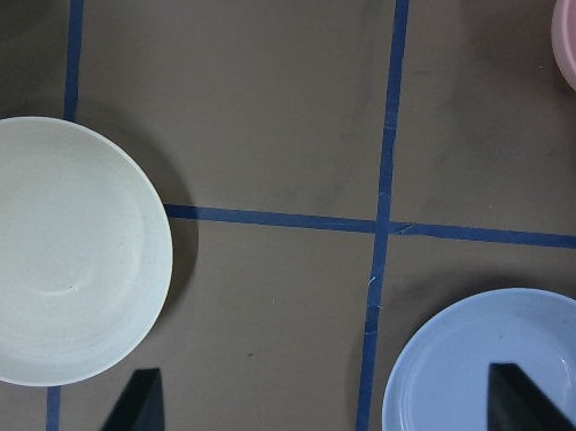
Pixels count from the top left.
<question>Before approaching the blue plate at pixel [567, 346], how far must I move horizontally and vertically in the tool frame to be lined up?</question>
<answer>213 millimetres right / 98 millimetres down</answer>
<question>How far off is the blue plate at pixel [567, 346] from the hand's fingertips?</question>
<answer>345 millimetres</answer>
